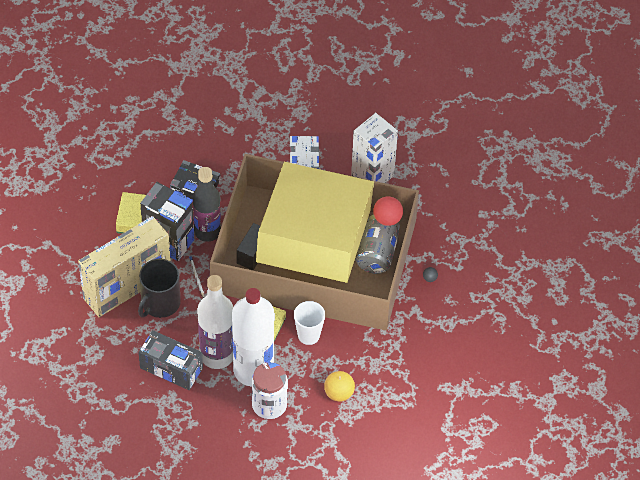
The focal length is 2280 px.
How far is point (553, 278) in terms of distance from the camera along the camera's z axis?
16.708 feet

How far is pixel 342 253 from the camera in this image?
4.905m

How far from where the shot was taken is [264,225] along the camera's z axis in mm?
4936

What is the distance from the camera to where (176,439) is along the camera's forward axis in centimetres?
485.5

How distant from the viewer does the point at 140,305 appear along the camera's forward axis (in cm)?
493.7

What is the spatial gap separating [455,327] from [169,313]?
62.9cm

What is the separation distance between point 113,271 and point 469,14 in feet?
3.829

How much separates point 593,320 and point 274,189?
2.495 ft

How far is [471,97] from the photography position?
17.585ft

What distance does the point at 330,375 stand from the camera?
4888mm

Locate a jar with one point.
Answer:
[269, 390]

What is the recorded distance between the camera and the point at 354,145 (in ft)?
16.812

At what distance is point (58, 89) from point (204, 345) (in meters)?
0.828

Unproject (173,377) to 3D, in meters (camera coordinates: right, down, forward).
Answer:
(-0.315, 0.296, 4.905)

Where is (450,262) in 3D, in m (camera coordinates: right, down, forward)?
(0.292, 0.050, 5.110)
